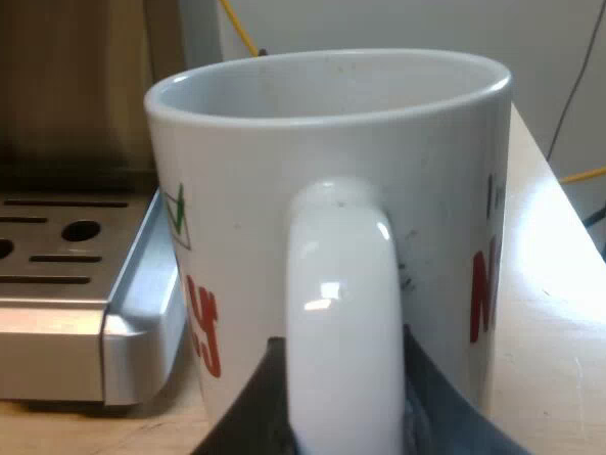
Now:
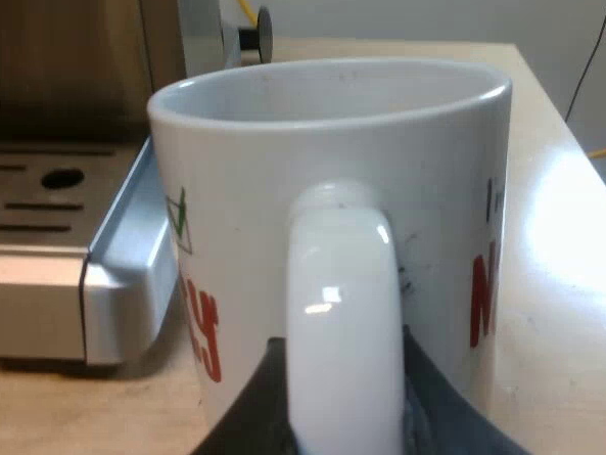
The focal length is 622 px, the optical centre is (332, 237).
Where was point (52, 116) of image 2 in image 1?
[67, 169]
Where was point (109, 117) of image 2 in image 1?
[120, 169]
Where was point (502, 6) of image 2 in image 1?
[487, 35]
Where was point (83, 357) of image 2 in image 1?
[101, 399]
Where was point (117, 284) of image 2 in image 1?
[133, 332]
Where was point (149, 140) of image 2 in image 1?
[158, 191]
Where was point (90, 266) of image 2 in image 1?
[109, 316]
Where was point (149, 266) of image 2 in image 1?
[163, 313]
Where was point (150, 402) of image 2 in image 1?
[163, 437]
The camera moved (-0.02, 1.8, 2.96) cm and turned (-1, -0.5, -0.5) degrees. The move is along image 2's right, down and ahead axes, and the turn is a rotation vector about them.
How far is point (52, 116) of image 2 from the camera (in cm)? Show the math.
Same point in image 1: (67, 169)
Lens distortion: small
Corrected for the turn = (67, 169) rotated by (1, 0.5, 0.5) degrees = (73, 156)
Disparity in y = 156 - 116 = 40 px
Pixels from centre = 156 - 237 = -81 px
Depth = (focal length * move down - pixels from centre * move ahead) / disparity = (622 * 1.8 - (-81) * 2.96) / 40 = (1119.6 - (-239.76)) / 40 = 1359.36 / 40 = 34.0 cm
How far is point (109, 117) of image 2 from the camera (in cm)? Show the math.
Same point in image 1: (120, 169)
Lens distortion: small
Corrected for the turn = (120, 169) rotated by (1, 0.5, 0.5) degrees = (126, 156)
Disparity in y = 156 - 117 = 39 px
Pixels from centre = 156 - 237 = -81 px
Depth = (focal length * move down - pixels from centre * move ahead) / disparity = (622 * 1.8 - (-81) * 2.96) / 39 = (1119.6 - (-239.76)) / 39 = 1359.36 / 39 = 34.9 cm
